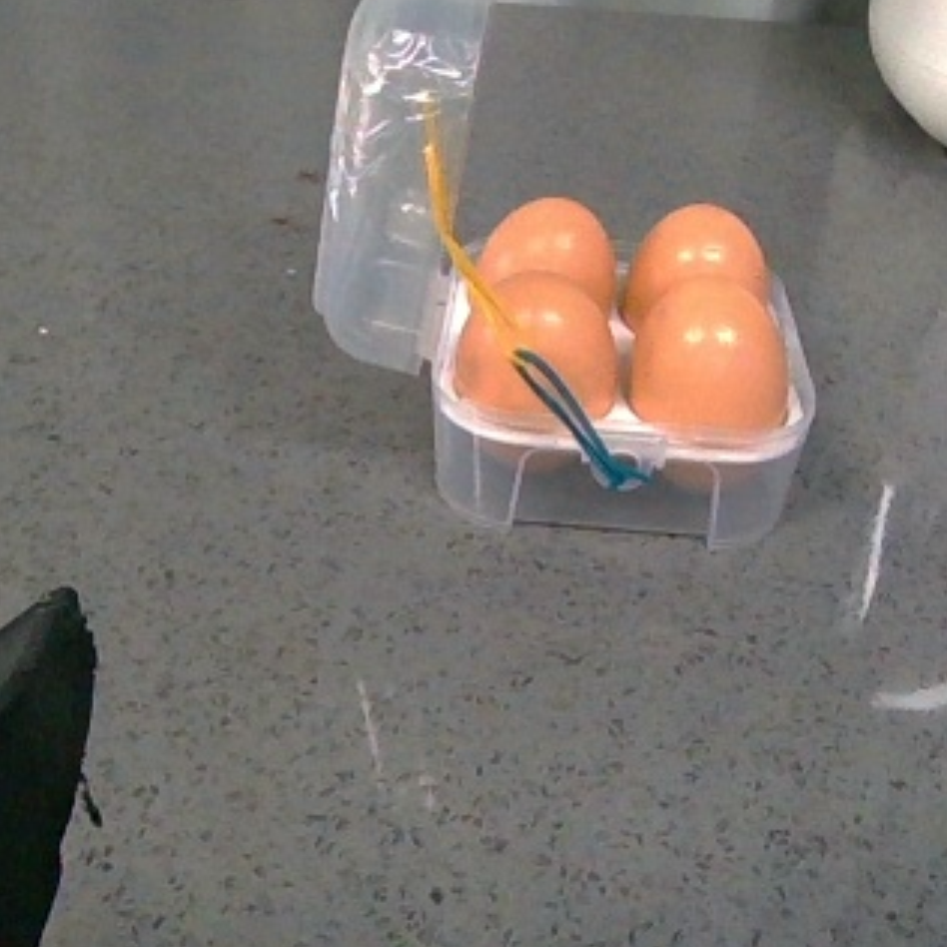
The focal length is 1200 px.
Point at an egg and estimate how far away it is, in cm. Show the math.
Location: (702, 238)
Edges: (632, 275), (760, 247)
Size in pixels = √((760 − 632)² + (275 − 247)²) = 131 px
Actual size ≈ 3.8 cm
Depth = focal length × actual size ÷ size in pixels = 1200 × 3.8 ÷ 131 = 34.8 cm
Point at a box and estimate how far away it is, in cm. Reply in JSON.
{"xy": [391, 298], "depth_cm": 29.5}
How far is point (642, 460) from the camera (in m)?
0.298
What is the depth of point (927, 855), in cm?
23.7
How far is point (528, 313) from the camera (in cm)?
29.9
